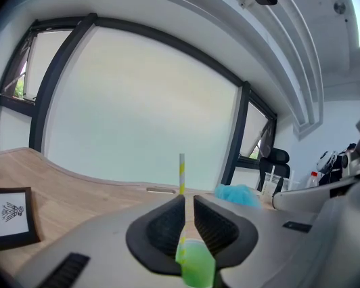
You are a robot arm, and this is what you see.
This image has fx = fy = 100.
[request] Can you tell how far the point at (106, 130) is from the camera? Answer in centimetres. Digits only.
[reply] 59.0
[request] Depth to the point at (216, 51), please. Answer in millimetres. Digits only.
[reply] 643
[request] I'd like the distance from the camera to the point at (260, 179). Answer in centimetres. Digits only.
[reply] 72.0
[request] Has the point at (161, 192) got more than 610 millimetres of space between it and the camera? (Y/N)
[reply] N.
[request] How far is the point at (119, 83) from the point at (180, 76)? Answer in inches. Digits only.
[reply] 17.7
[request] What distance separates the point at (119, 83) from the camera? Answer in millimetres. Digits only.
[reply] 580
